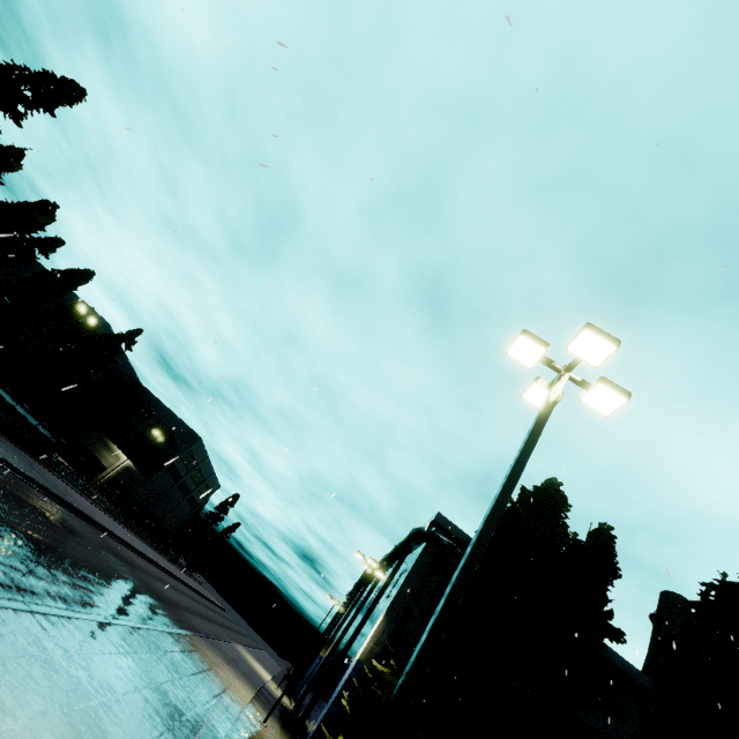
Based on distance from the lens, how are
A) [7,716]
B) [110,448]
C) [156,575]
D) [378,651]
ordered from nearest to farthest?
[7,716], [378,651], [156,575], [110,448]

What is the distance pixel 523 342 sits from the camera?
26.0 feet

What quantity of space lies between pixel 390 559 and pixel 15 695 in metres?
32.1

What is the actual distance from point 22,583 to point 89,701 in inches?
182

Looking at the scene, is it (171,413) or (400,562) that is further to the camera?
(171,413)

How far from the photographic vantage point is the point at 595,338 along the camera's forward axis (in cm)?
695

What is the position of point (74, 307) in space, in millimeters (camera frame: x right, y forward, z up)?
(-38799, 48594, 8124)

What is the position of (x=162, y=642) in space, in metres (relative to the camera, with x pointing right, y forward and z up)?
(-8.65, 15.42, -11.40)

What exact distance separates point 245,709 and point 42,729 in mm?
18655

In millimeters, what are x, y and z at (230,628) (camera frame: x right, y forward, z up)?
(-20758, 55125, -38674)

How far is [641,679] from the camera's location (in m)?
24.0

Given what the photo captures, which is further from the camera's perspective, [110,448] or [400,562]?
[110,448]

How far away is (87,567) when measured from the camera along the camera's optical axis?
16.6m

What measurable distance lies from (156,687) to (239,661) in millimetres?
25947

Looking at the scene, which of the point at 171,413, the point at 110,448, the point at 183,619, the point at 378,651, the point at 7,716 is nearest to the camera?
the point at 7,716

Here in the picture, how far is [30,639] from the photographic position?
7.33m

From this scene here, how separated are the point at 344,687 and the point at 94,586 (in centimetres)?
1526

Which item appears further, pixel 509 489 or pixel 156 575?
pixel 156 575

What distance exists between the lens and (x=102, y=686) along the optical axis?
8.18 meters

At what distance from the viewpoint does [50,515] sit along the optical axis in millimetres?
18766

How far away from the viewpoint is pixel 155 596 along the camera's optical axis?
2498cm

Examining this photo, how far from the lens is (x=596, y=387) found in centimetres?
752

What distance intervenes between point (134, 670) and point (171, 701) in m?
1.57
